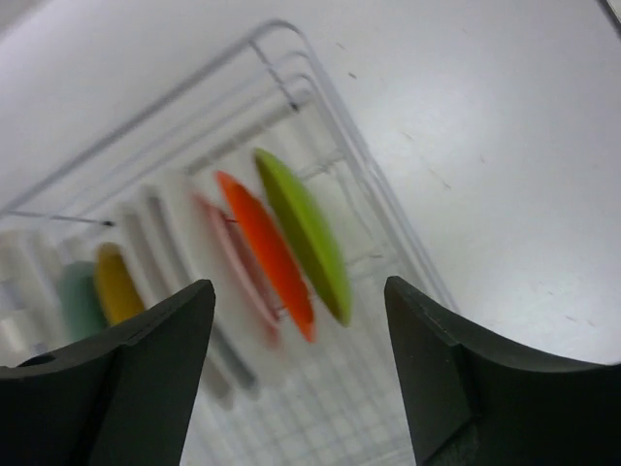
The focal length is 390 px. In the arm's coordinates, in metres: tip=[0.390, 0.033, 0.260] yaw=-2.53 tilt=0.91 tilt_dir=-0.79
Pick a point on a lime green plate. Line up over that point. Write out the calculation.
Lime green plate: pixel (309, 235)
Spot straight below the gripper: (357, 259)
Offset right in the picture ≈ -0.020 m
Offset up in the picture ≈ 0.022 m
Picture right, in the arm's axes = (cos(yaw), sin(yaw)) = (cos(-2.53), sin(-2.53)) = (-0.819, -0.574)
Picture up, in the arm's axes = (-sin(yaw), cos(yaw)) = (0.574, -0.819)
Move = offset right · picture right + offset up · picture up = -0.020 · (-0.819, -0.574) + 0.022 · (0.574, -0.819) = (0.029, -0.007) m
New position = tip + move = (0.390, 0.033) + (0.029, -0.007) = (0.419, 0.026) m
Length of the move = √(0.029² + (-0.007)²) = 0.030 m
Lined up before moving (within 0.02 m)? 0.030 ≥ 0.02, so no
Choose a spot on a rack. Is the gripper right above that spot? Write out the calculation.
Rack: pixel (266, 94)
Spot straight below the gripper: (357, 259)
Offset right in the picture ≈ -0.085 m
Offset up in the picture ≈ 0.160 m
Picture right, in the arm's axes = (cos(yaw), sin(yaw)) = (cos(-2.53), sin(-2.53)) = (-0.819, -0.574)
Picture up, in the arm's axes = (-sin(yaw), cos(yaw)) = (0.574, -0.819)
Move = offset right · picture right + offset up · picture up = -0.085 · (-0.819, -0.574) + 0.160 · (0.574, -0.819) = (0.161, -0.082) m
New position = tip + move = (0.390, 0.033) + (0.161, -0.082) = (0.551, -0.049) m
Length of the move = √(0.161² + (-0.082)²) = 0.181 m
Lined up (within 0.02 m)? 0.181 ≥ 0.02, so no
